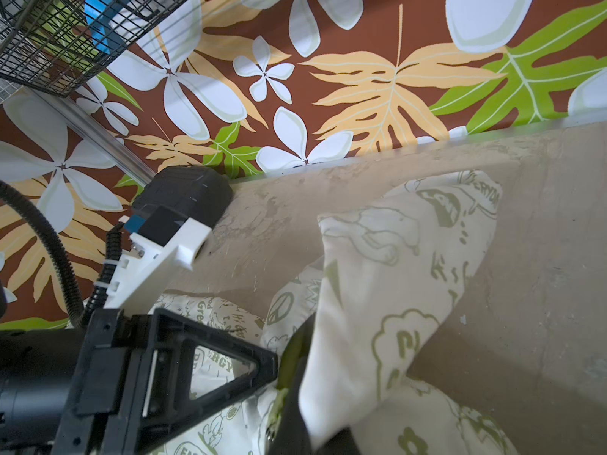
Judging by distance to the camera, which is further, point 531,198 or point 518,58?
point 518,58

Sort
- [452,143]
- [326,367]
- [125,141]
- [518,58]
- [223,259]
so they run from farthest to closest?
[125,141]
[223,259]
[452,143]
[518,58]
[326,367]

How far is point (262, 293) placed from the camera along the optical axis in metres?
0.367

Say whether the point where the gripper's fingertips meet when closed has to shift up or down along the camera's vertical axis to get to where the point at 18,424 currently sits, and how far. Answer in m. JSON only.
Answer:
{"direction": "down", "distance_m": 0.038}

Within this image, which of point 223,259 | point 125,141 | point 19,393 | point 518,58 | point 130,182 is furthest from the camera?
point 130,182

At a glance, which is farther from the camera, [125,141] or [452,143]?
[125,141]

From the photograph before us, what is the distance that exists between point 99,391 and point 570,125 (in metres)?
0.491

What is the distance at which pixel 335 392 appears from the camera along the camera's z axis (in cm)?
7.2

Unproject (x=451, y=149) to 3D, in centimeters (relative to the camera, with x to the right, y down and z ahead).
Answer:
(20.5, -10.0, 34.8)

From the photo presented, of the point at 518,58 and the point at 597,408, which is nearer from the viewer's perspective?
the point at 597,408

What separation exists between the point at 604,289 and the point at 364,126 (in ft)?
1.080

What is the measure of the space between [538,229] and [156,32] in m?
0.552

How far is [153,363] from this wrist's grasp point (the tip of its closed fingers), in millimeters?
87

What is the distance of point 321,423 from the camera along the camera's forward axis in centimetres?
6.7

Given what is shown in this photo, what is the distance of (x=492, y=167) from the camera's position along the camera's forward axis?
305 mm

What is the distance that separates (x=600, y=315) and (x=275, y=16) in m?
0.439

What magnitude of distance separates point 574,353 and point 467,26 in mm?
314

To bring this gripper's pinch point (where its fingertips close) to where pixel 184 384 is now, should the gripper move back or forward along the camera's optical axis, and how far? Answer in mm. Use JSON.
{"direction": "forward", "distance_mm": 46}

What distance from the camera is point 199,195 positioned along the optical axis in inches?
19.03

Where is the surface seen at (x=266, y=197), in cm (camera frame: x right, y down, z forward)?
(-7.1, -5.3, 49.1)

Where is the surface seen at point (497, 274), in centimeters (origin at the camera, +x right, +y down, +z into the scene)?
(18.8, 4.3, 24.2)

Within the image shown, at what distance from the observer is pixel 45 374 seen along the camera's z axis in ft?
0.434

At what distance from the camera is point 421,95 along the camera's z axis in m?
0.352

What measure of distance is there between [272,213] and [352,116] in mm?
202

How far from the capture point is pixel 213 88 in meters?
0.445

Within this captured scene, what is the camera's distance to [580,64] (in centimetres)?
27.4

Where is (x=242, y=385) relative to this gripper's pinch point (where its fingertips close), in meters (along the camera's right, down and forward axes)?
(-0.038, 0.034, 0.053)
